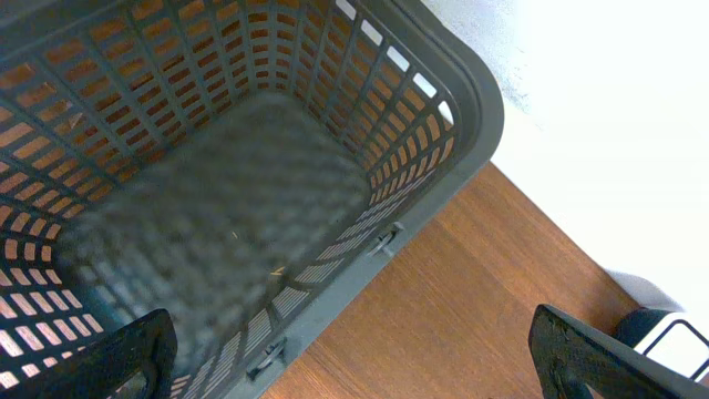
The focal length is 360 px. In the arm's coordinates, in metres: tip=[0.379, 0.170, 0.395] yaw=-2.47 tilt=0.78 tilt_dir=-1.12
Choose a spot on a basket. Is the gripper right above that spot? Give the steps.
Basket: pixel (129, 73)
Spot straight below the gripper: (308, 317)
Offset right in the image: about -0.167 m
Offset up in the image: about 0.212 m
Image right, in the arm's axes = (cos(yaw), sin(yaw)) = (cos(-2.47), sin(-2.47)) = (-0.783, -0.622)
Image up, in the arm's axes = (-sin(yaw), cos(yaw)) = (0.622, -0.783)
Move = offset right * image right + offset up * image up = -0.167 * (-0.783, -0.622) + 0.212 * (0.622, -0.783) = (0.263, -0.062) m
Goal = tip + move = (0.379, 0.170) + (0.263, -0.062) = (0.642, 0.108) m
Length of the move = sqrt(0.263^2 + (-0.062)^2) = 0.270 m
Lined up (within 0.02 m)? 0.270 >= 0.02, so no
